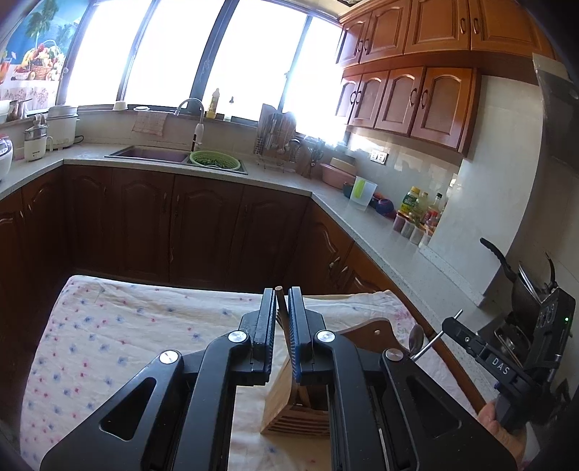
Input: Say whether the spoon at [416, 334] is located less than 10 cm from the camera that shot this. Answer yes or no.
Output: no
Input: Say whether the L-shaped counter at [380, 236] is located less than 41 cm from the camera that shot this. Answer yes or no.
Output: no
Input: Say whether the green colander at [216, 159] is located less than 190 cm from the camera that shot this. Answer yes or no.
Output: yes
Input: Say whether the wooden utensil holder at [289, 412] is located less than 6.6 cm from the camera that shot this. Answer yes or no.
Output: no
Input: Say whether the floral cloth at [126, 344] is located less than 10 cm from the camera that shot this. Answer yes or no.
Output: no
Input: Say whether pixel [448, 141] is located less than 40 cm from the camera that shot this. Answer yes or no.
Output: no
